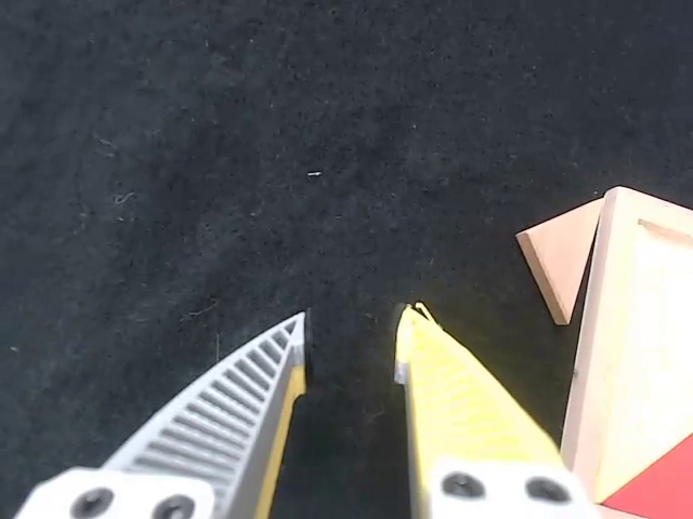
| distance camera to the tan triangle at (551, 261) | 6.6 inches |
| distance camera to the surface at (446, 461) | 3.1 inches |
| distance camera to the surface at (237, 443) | 3.4 inches |
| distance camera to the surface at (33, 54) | 6.0 inches |
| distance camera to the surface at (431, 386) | 4.0 inches |
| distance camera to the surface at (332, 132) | 6.5 inches |
